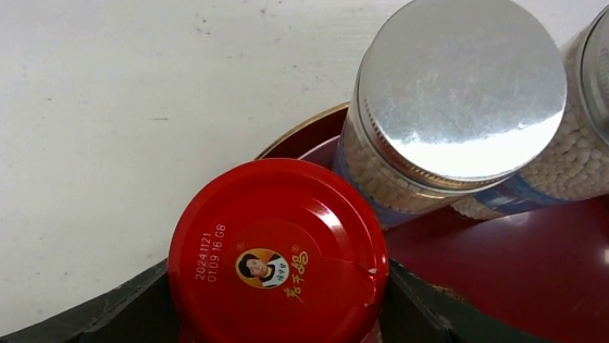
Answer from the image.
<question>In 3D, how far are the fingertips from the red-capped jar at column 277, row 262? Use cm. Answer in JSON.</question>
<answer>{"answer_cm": 2.3}</answer>
